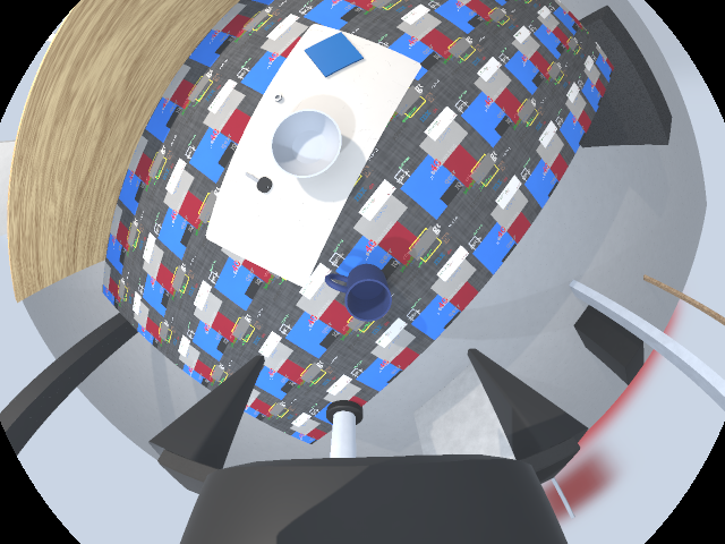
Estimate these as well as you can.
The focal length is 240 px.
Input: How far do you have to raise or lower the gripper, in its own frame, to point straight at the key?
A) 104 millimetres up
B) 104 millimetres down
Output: A
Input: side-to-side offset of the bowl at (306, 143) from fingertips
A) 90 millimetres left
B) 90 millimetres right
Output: A
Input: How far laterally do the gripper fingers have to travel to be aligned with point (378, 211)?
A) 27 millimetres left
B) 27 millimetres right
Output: B
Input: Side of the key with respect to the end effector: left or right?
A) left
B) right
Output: A
